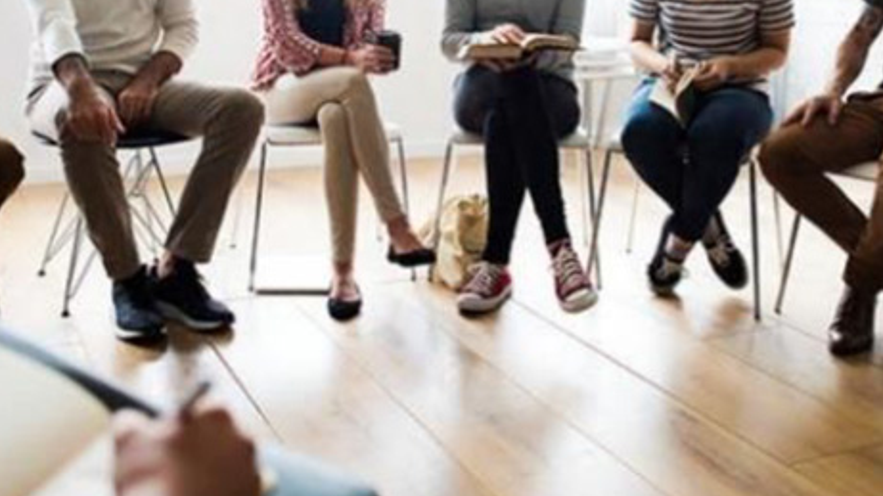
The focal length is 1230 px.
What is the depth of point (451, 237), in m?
3.38
